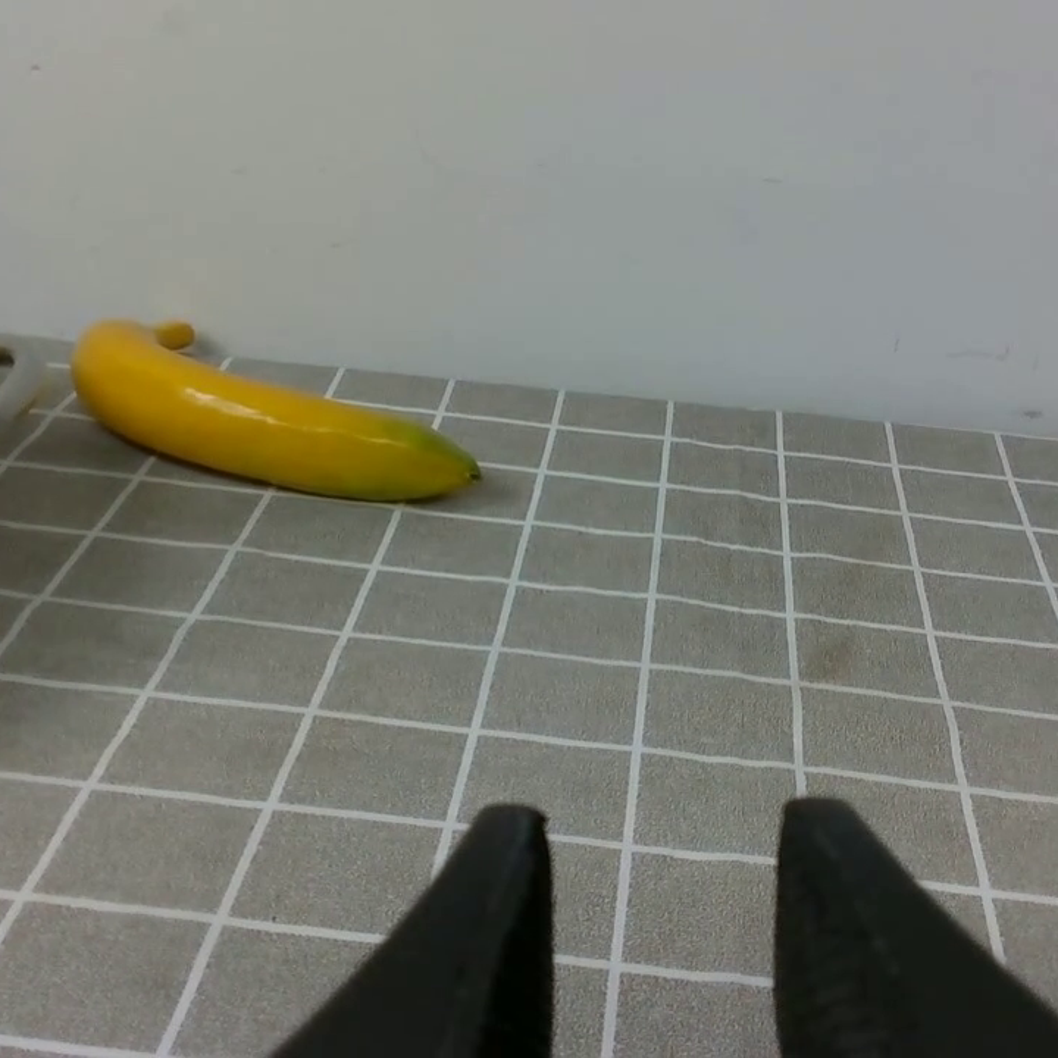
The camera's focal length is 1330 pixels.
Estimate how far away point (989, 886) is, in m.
0.354
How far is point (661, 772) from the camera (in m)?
0.384
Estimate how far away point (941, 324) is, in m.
0.578
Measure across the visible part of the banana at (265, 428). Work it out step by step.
Real size ≈ 15.6 cm
Edge pixels: (75, 347), (426, 498)
Apparent size = √((426 - 75)² + (498 - 347)²) = 382 px
